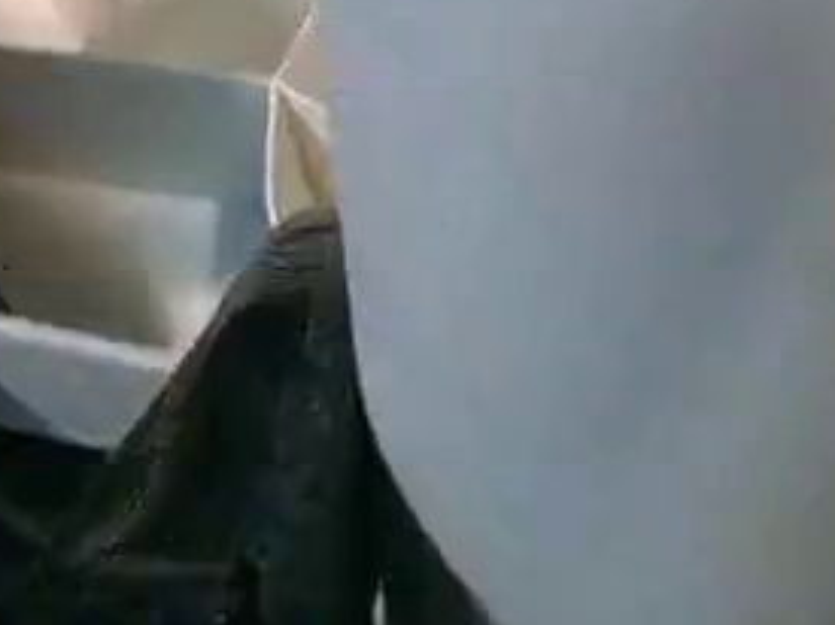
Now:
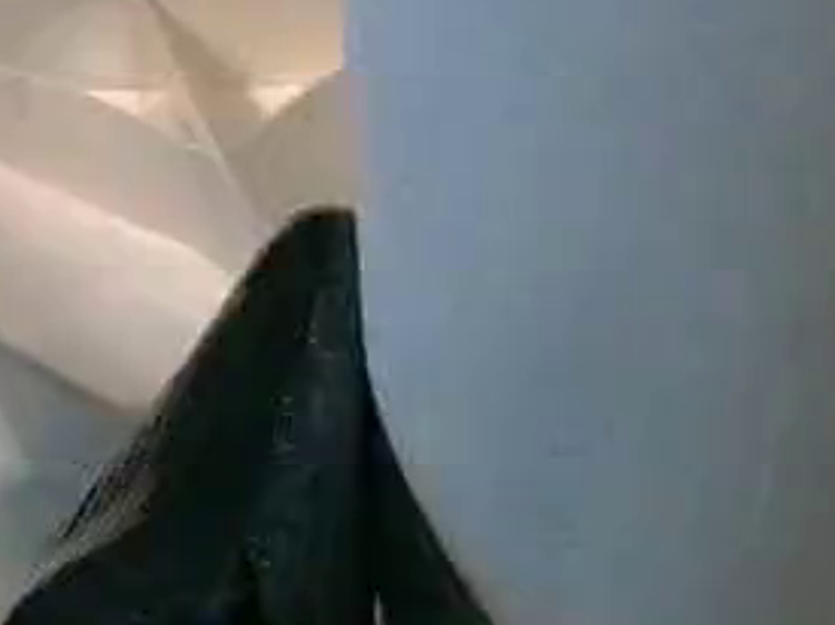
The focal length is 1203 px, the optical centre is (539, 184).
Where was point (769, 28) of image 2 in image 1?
out of view
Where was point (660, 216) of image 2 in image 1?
out of view
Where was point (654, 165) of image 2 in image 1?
out of view
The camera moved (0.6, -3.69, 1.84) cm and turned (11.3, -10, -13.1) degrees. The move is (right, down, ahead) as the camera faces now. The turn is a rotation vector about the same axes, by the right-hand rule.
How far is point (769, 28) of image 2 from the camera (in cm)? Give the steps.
Same point in image 1: out of view, so can't triangulate
Depth: about 5.0 cm
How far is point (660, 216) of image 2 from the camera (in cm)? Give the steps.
Same point in image 1: out of view, so can't triangulate
Depth: about 5.5 cm
